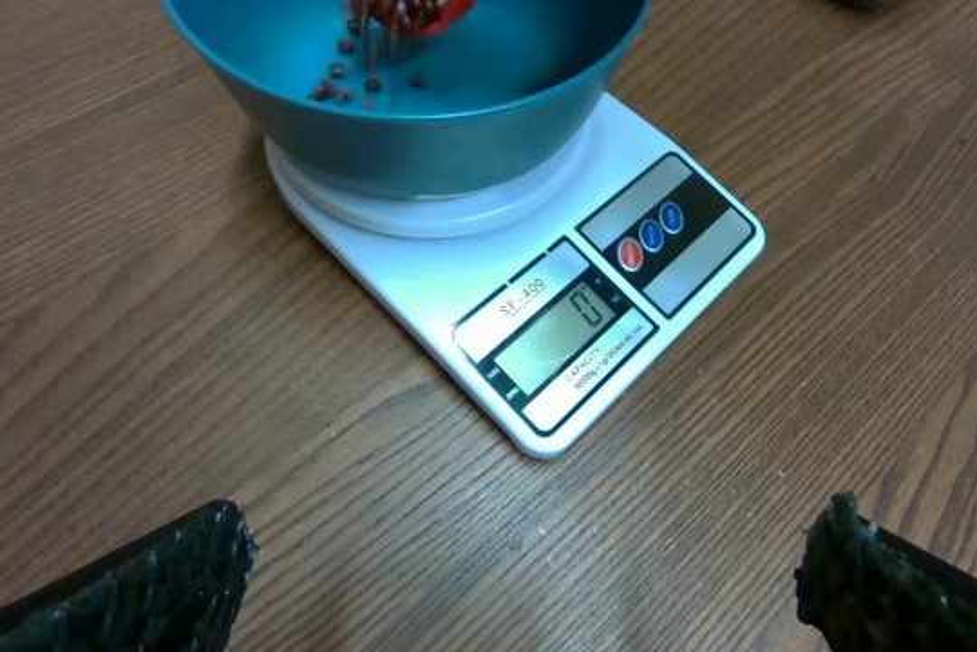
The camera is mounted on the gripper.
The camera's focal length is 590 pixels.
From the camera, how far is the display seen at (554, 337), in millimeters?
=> ~230 mm.
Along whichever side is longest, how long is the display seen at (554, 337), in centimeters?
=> ~4.9 cm.
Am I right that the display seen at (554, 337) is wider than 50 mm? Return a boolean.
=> False
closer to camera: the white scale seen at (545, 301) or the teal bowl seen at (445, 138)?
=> The teal bowl.
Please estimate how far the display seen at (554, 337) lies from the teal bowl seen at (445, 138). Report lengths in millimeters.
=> ~89 mm.
